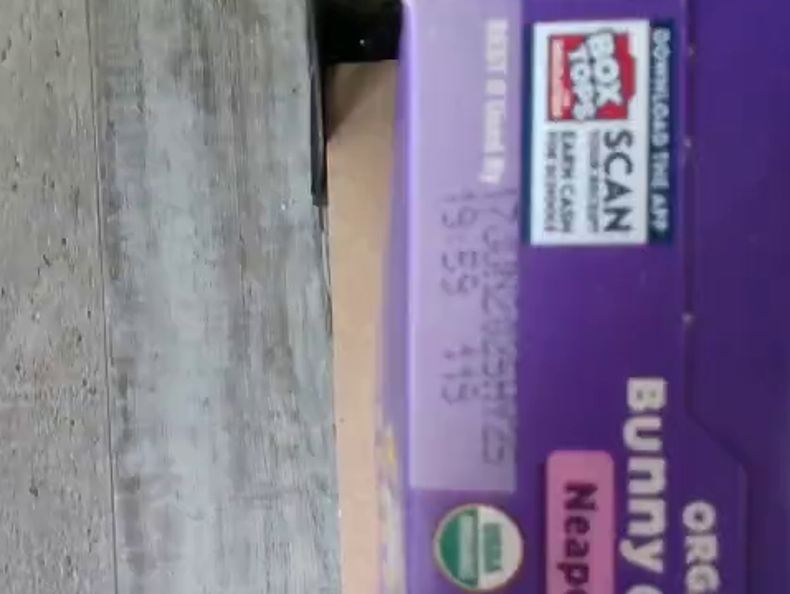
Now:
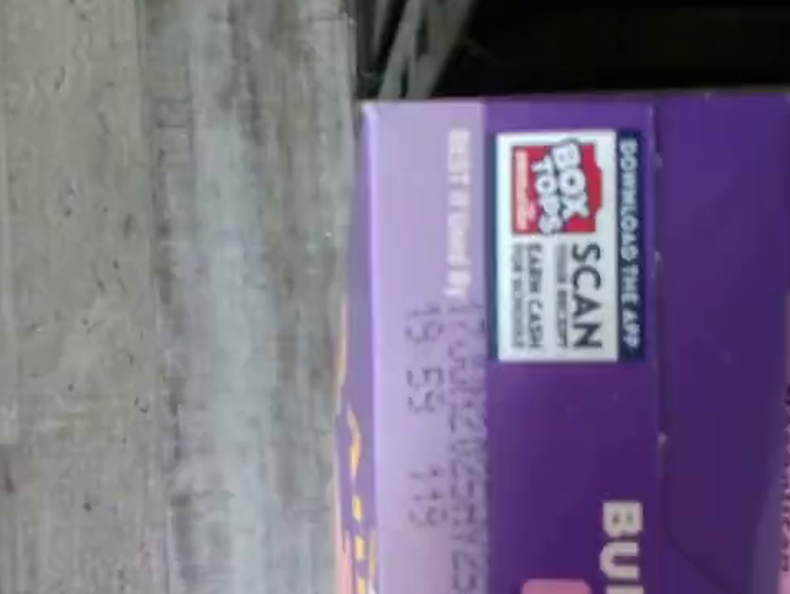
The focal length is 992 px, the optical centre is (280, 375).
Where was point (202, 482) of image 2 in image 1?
[151, 465]
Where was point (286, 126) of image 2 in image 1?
[239, 95]
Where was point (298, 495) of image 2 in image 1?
[251, 480]
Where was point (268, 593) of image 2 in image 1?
[219, 581]
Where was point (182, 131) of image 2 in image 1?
[132, 101]
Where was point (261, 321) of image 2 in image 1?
[213, 299]
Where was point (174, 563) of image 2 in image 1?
[122, 549]
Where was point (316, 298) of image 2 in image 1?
[270, 275]
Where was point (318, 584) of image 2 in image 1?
[271, 573]
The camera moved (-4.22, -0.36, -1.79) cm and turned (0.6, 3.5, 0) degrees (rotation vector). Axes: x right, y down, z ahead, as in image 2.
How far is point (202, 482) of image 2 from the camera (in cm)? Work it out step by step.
In image 1: (151, 465)
Lens distortion: small
Corrected for the turn = (151, 465) rotated by (-0.6, -3.5, 0) degrees = (89, 476)
Parallax in x = 89 - 202 = -113 px
Pixels from centre = 89 - 280 = -191 px
Depth = (focal length · move right - pixels from centre · move ahead) / parallax = (992 · (-4.22) - (-191) · (-1.79)) / (-113) = (-4186.24 - 341.89) / (-113) = -4528.13 / (-113) = 40.1 cm
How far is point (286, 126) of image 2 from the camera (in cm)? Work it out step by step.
In image 1: (239, 95)
Lens distortion: small
Corrected for the turn = (239, 95) rotated by (-0.6, -3.5, 0) degrees = (178, 105)
Parallax in x = 178 - 286 = -108 px
Pixels from centre = 178 - 280 = -102 px
Depth = (focal length · move right - pixels from centre · move ahead) / parallax = (992 · (-4.22) - (-102) · (-1.79)) / (-108) = (-4186.24 - 182.58) / (-108) = -4368.82 / (-108) = 40.5 cm
